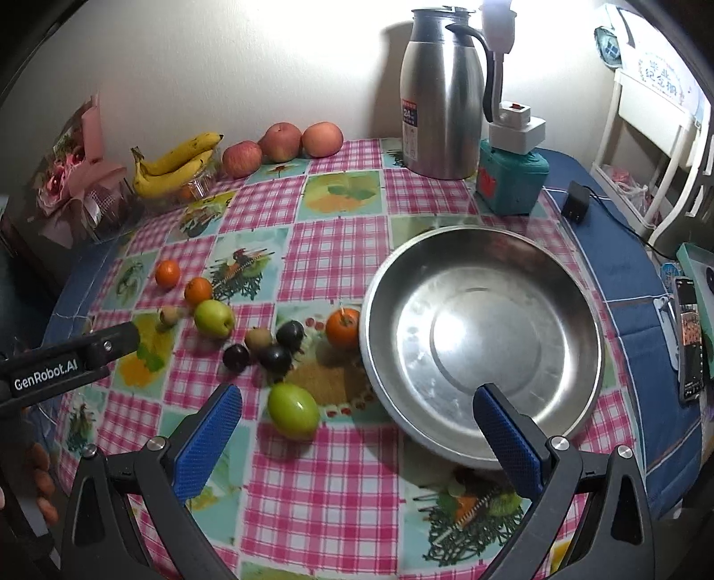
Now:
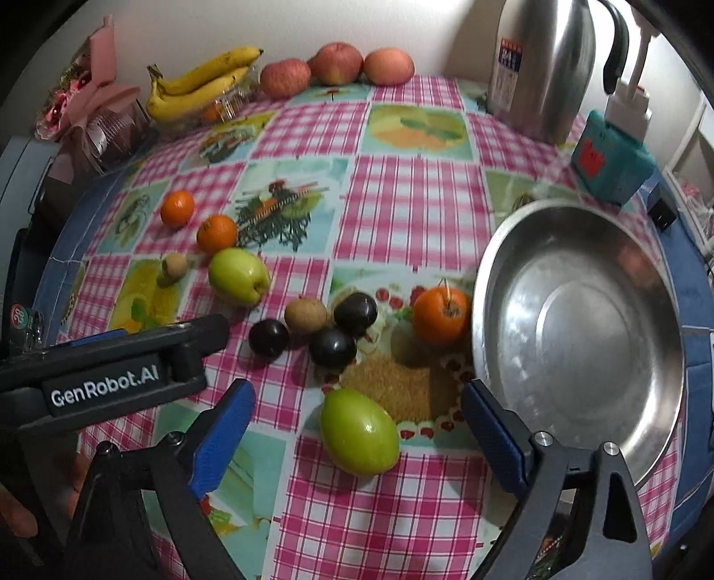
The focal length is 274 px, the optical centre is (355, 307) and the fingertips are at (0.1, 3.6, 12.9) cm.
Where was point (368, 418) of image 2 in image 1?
[297, 399]
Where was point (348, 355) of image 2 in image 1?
[286, 362]
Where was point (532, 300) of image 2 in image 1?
[426, 308]
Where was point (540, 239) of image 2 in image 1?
[430, 261]
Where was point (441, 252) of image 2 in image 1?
[351, 287]
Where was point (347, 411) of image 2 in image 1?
[284, 396]
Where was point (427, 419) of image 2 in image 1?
[345, 402]
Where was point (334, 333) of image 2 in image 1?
[276, 349]
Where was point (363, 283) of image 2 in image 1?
[297, 316]
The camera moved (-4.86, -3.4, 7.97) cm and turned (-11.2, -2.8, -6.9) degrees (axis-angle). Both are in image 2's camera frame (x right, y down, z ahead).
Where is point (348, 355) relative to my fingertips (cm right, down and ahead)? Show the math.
Same point in image 1: (286, 362)
Lens distortion: small
With the camera's turn undone = (286, 362) rotated by (11.2, 2.8, 6.9) degrees = (298, 300)
Parallax in y = 300 - 355 = -55 px
Pixels from centre = 300 - 307 = -7 px
Depth = (focal length * move down - pixels from centre * move ahead) / parallax = (274 * (-3.4) - (-7) * 7.97) / (-55) = (-931.6 - (-55.79)) / (-55) = -875.81 / (-55) = 15.9 cm
Right of the camera = (x - centre x) * depth / focal length = (348 - 355) * 15.9 / 274 = -0.4 cm
Down from the camera = (y - centre y) * depth / focal length = (355 - 307) * 15.9 / 274 = 2.8 cm
Offset = (right, down, depth) - fingertips = (-0.4, 2.8, 15.9) - (0.1, 3.6, 12.9) = (-0.5, -0.8, 3.0) cm
Between the fingers? no
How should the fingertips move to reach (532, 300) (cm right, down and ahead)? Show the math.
Same point in image 1: (426, 308)
Lens distortion: too large to triangulate
Depth by eye ~ 17.1 cm
Right of the camera ~ 13.0 cm
Down from the camera ~ -0.5 cm
Offset = (right, down, depth) - fingertips = (13.0, -0.5, 17.1) - (0.1, 3.6, 12.9) = (12.9, -4.1, 4.2) cm
Between the fingers? no
